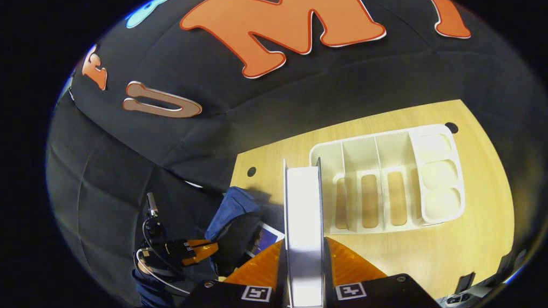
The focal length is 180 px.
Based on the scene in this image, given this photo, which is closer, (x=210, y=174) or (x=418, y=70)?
(x=418, y=70)

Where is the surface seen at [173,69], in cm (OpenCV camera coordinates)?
(-27.4, -25.7, 34.8)

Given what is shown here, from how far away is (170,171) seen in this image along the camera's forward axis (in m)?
0.836

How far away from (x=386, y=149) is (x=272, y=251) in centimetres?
38.4

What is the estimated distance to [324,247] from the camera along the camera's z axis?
0.370 feet

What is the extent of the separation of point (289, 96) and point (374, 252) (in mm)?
561

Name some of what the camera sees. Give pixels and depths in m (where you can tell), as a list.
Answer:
- bookshelf [389,179]: 0.417 m
- table [438,249]

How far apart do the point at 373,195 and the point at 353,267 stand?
423mm

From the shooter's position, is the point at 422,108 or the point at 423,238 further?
the point at 422,108

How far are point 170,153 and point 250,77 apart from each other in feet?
1.859

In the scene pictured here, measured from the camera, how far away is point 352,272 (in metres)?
0.072

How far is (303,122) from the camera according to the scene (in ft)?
2.026

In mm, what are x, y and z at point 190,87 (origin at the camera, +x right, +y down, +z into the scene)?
(-242, -217, 418)

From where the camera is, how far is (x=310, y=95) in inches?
18.64

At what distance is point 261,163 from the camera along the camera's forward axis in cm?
78.5

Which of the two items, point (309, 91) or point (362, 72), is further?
point (309, 91)

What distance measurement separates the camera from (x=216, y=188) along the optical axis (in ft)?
3.430

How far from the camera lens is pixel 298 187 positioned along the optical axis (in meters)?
0.132
